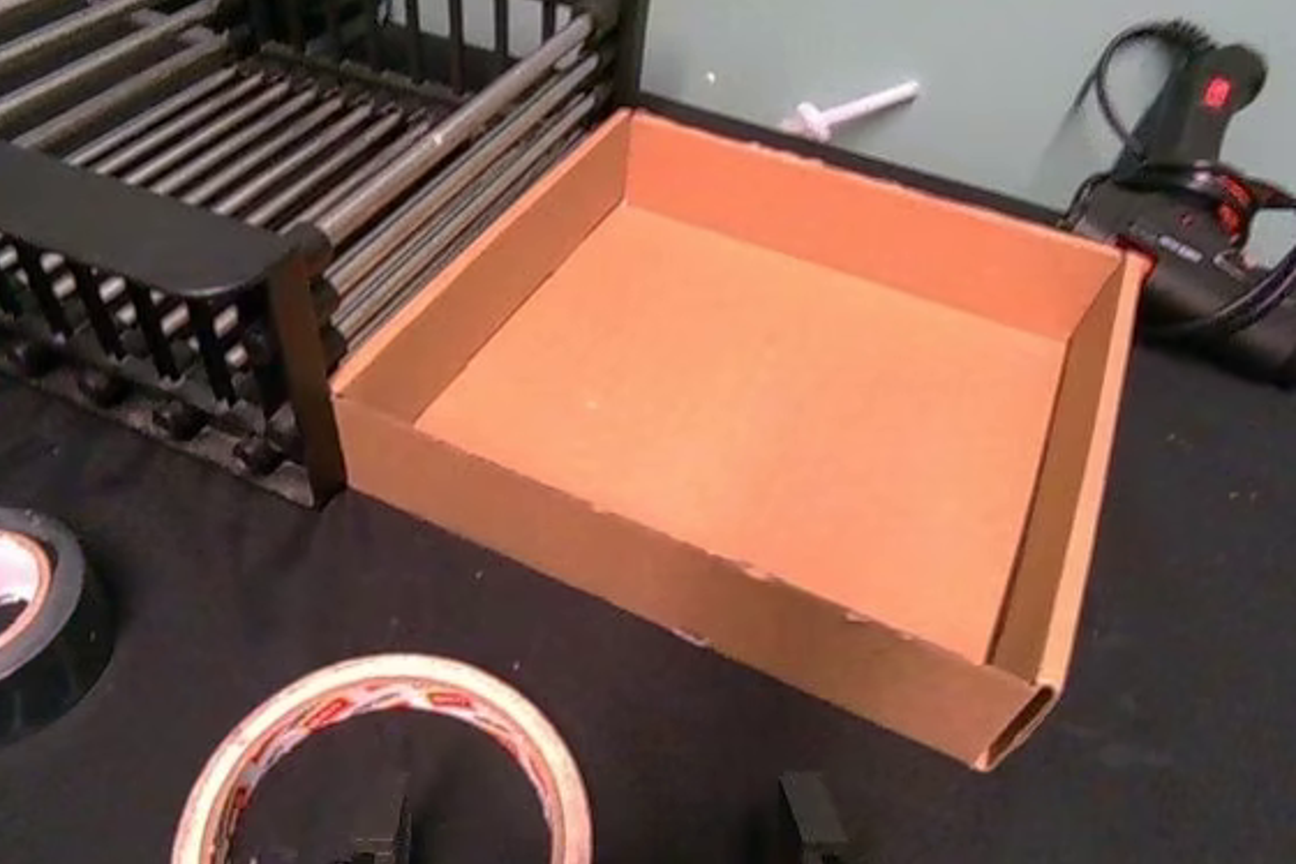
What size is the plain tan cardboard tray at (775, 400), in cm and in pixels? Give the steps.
Physical size: about 20.2 cm
Edge pixels: (466, 250), (1093, 529)
Size in pixels = sqrt((1093 - 466)^2 + (529 - 250)^2) = 686 px
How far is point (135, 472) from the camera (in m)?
0.285
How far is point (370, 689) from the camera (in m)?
0.232
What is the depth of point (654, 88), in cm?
48.2
